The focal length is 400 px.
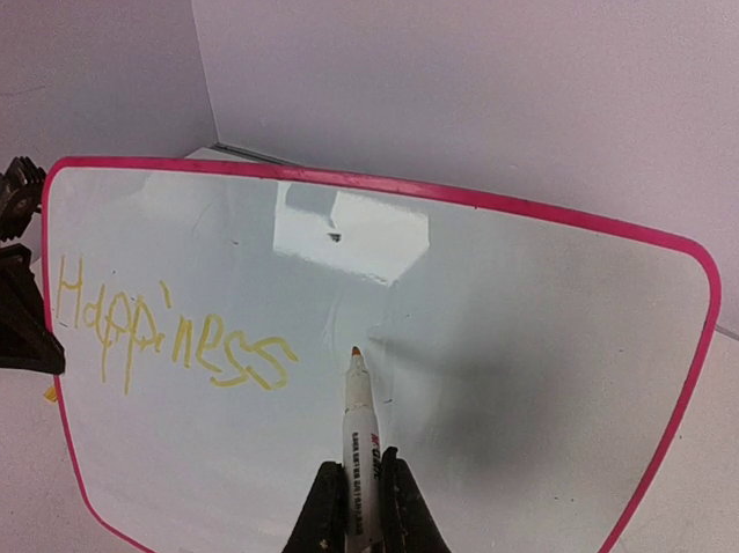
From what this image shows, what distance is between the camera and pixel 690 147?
0.32m

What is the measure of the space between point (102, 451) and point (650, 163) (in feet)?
1.87

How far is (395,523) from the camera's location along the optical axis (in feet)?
0.21

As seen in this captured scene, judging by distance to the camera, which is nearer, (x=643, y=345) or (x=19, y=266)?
(x=643, y=345)

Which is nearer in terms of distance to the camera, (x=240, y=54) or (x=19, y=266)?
(x=19, y=266)

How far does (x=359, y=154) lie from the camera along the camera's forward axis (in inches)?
23.96

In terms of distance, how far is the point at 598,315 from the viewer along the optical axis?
13.3 cm

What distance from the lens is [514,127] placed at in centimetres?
43.9

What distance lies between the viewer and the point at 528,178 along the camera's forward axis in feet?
1.55

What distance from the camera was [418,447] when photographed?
15.6 cm

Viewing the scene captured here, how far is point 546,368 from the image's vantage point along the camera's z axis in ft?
0.46

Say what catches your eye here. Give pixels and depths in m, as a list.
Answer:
- whiteboard [497, 347]: 0.143 m
- white marker [356, 433]: 0.099 m

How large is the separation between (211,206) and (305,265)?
49 millimetres

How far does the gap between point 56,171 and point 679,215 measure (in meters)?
0.58

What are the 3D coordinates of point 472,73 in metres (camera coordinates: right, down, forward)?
(0.123, -0.242, 0.425)

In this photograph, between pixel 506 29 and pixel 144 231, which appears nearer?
pixel 144 231

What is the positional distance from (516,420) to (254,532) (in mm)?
158

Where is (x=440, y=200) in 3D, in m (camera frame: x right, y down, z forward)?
(0.025, -0.027, 0.140)
